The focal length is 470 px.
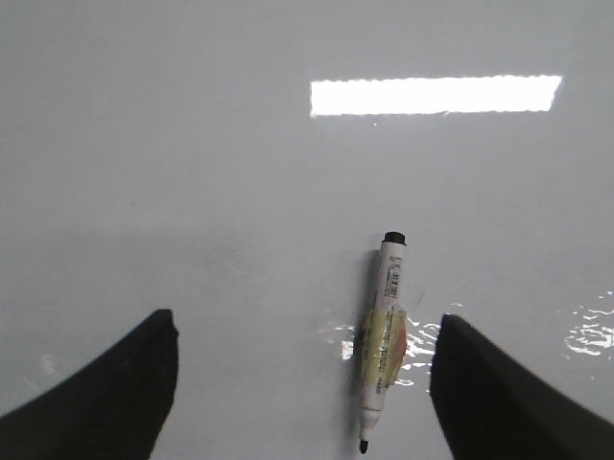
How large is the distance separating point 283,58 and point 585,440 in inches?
12.18

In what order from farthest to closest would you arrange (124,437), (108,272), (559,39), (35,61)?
(559,39) > (35,61) > (108,272) > (124,437)

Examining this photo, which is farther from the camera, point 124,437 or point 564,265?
point 564,265

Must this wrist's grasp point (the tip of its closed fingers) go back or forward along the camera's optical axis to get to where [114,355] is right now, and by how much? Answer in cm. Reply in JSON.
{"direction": "back", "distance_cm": 2.7}

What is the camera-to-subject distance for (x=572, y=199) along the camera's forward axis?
0.335 metres

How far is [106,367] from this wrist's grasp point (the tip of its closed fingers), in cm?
4.8

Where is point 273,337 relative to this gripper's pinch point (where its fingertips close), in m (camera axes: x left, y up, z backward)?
(0.021, -0.048, -0.187)

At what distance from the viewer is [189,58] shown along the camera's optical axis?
0.332m

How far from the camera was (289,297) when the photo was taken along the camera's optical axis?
1.012 feet

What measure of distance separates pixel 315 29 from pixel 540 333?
10.31 inches

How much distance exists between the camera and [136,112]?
32.2cm

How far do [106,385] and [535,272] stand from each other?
31.0cm

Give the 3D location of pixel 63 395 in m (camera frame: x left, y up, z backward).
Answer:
(0.039, -0.029, -0.076)

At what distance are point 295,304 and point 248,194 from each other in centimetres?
7.9

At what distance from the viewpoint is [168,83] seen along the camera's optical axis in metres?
0.327

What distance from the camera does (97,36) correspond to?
0.330m

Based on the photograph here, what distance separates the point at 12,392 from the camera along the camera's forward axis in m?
0.284

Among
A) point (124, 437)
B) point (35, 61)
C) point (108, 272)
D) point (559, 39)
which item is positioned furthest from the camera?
point (559, 39)

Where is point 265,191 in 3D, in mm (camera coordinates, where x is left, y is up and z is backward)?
(29, 13, -319)

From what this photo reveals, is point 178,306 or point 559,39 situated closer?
point 178,306

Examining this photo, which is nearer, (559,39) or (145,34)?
(145,34)

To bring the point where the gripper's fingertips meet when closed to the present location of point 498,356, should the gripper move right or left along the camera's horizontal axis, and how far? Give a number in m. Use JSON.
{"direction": "right", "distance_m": 0.039}

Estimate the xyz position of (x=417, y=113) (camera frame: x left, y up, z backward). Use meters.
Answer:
(-0.078, 0.069, -0.338)

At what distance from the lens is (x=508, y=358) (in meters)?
0.091

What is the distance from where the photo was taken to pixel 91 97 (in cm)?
32.1

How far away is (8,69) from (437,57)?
29.7 cm

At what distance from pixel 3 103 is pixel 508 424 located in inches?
13.74
